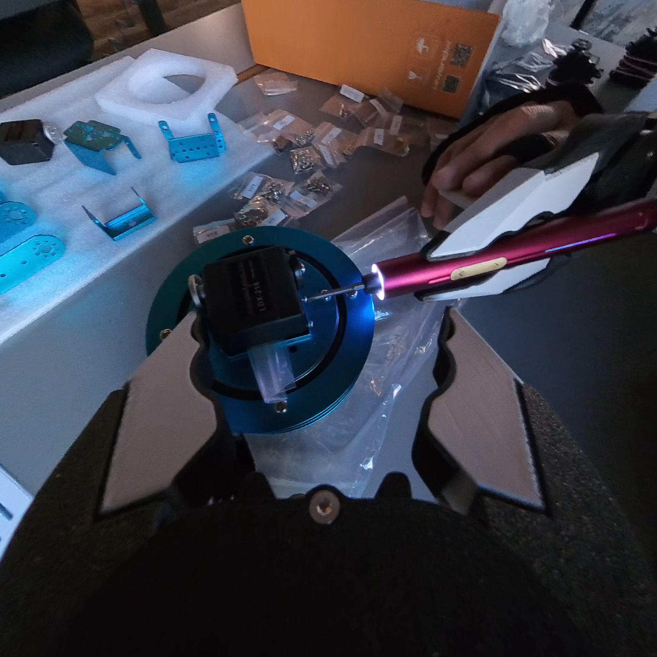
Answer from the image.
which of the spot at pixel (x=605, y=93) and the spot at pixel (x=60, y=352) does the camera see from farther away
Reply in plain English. The spot at pixel (x=605, y=93) is more distant.
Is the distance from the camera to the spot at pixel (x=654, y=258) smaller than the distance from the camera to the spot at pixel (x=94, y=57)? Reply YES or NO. YES
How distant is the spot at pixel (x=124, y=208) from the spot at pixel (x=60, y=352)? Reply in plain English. Somewhere around 5.7 inches.
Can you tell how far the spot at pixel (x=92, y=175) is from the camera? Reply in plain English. Approximately 11.2 inches.
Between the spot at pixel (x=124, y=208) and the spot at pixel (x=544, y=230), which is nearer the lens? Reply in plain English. The spot at pixel (x=544, y=230) is the nearer one.
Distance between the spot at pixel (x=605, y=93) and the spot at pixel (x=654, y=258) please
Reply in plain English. Estimated: 10.3 inches.
